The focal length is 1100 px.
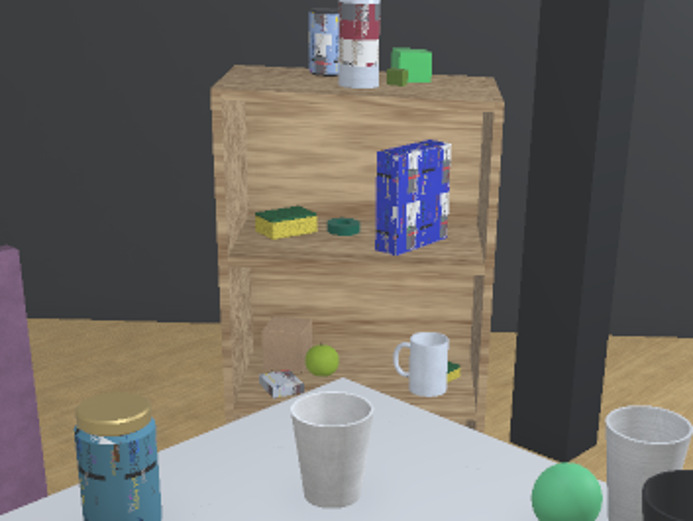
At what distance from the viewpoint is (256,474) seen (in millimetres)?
1111

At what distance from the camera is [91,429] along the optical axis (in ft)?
3.155

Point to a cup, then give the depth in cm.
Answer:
(332, 445), 101.6 cm

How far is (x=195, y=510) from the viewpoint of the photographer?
1.046 meters

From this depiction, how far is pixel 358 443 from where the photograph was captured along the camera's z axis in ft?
3.366

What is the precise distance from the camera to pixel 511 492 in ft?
3.520

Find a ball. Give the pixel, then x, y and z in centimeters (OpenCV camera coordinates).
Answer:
[566, 498], at (19.8, 21.5, 96.4)
